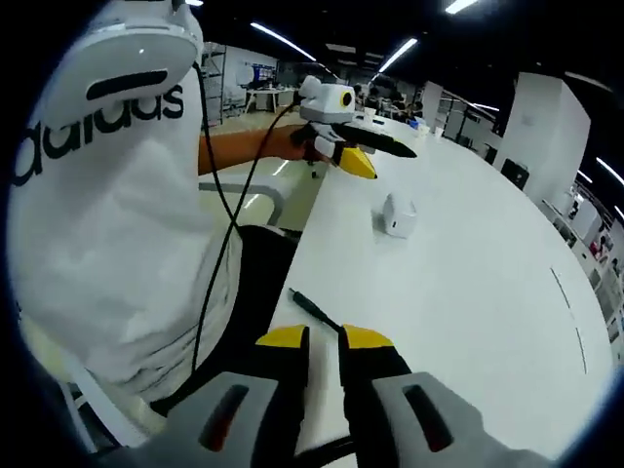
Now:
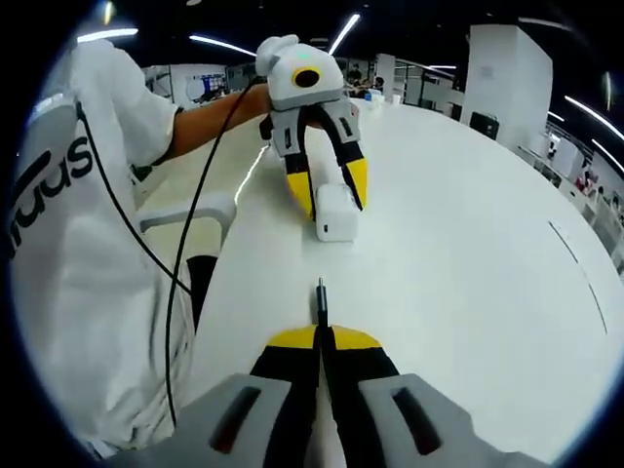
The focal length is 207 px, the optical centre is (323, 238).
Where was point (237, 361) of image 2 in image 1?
[321, 298]
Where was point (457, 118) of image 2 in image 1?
[491, 161]
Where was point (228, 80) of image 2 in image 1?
[278, 73]
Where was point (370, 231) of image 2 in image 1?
[416, 233]
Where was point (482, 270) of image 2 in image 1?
[490, 280]
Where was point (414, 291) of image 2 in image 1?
[445, 278]
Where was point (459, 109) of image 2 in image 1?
[494, 153]
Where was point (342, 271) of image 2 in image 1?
[399, 253]
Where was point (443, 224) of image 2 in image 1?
[466, 242]
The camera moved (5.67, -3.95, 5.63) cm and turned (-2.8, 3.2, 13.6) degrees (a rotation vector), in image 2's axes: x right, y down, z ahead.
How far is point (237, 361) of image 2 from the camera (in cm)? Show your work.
Same point in image 1: (321, 298)
Lens distortion: too large to triangulate
Depth by eye ~ 11.0 cm
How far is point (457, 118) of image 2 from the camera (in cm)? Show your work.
Same point in image 1: (491, 161)
Lens distortion: too large to triangulate
Depth by eye ~ 261.1 cm
